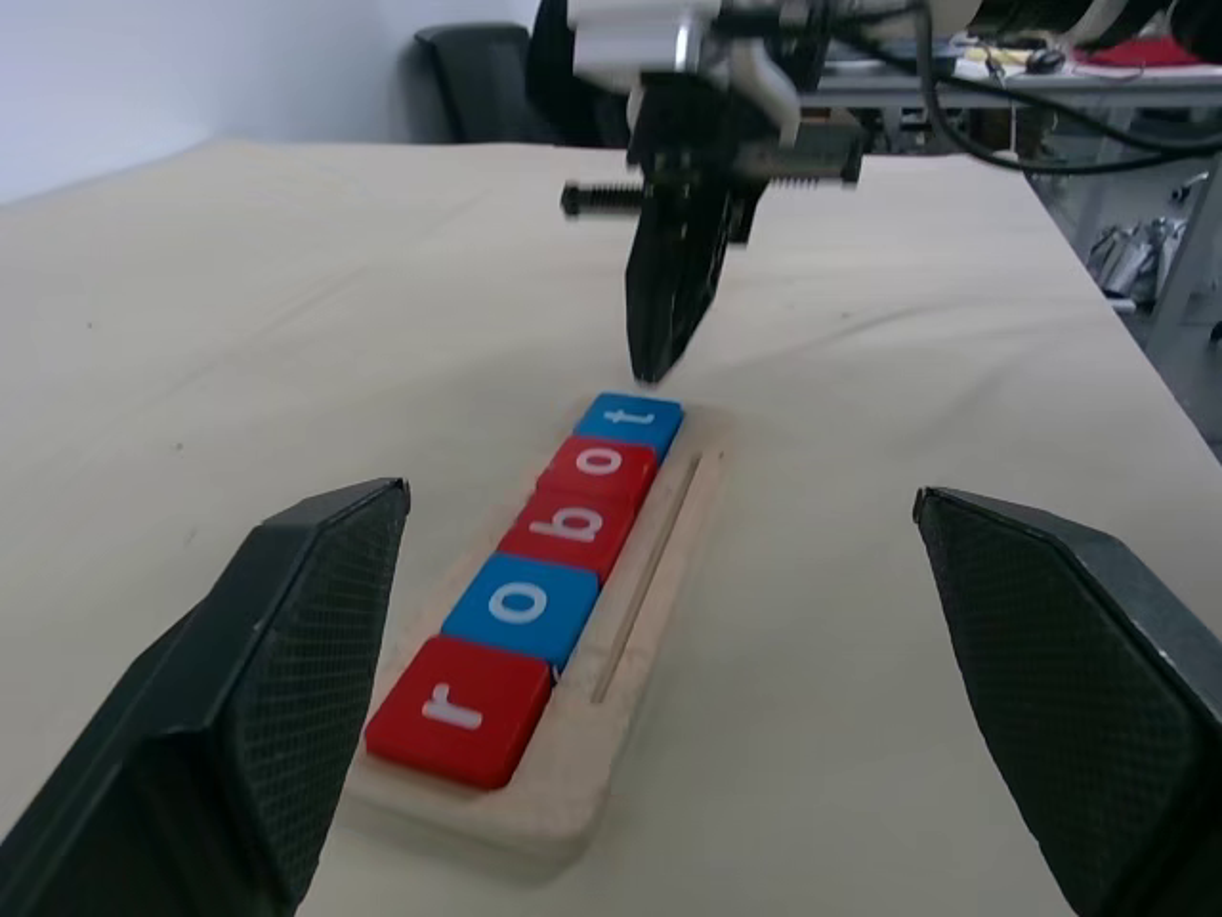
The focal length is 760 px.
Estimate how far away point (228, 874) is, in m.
0.062
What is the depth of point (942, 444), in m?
0.277
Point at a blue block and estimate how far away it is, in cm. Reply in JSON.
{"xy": [524, 606], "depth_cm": 19.6}
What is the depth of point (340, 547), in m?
0.077
